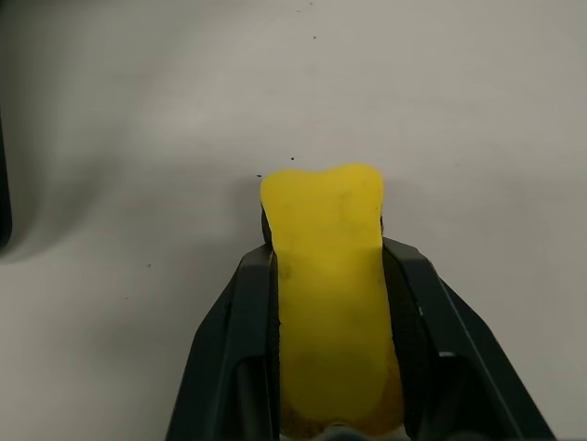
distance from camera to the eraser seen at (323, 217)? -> 0.095 m or so.
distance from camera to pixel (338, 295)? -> 0.085 m or so.
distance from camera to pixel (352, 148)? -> 0.130 m or so.
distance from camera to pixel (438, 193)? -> 0.126 m or so.
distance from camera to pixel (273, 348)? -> 0.068 m or so.
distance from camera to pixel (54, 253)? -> 0.104 m or so.
